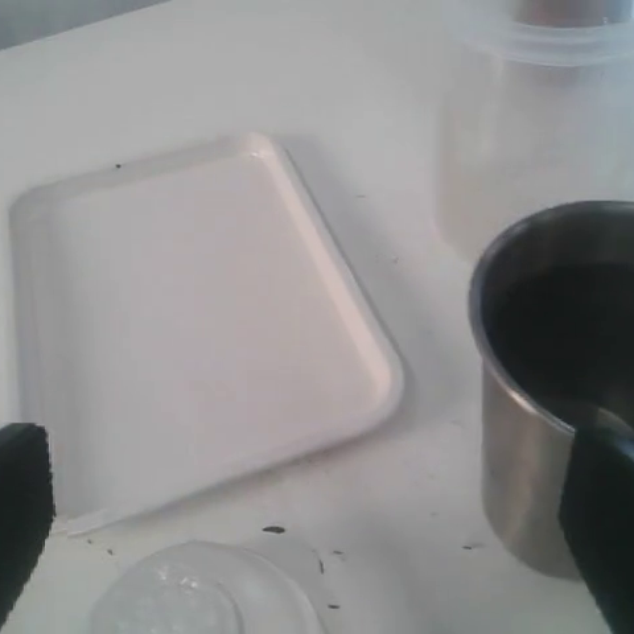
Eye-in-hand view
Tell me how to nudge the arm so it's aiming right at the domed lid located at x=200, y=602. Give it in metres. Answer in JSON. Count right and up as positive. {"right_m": -0.034, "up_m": -0.102}
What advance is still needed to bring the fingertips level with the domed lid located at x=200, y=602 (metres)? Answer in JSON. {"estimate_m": 0.066}
